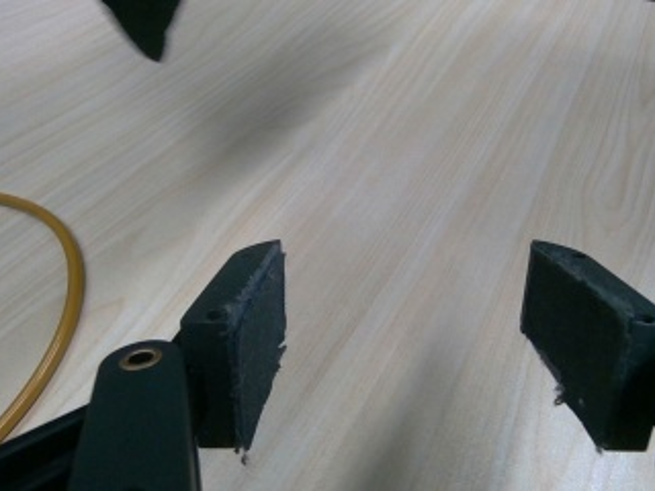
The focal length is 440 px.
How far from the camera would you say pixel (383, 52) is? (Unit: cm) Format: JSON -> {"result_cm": 30.0}
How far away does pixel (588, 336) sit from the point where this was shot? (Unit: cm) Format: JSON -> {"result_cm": 7.6}
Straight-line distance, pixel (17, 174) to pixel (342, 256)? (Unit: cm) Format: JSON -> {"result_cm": 17.3}
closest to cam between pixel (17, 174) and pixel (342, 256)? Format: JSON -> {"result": "pixel (342, 256)"}
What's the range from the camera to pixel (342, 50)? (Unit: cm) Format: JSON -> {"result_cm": 30.3}
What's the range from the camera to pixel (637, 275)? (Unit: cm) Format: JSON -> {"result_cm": 17.8}
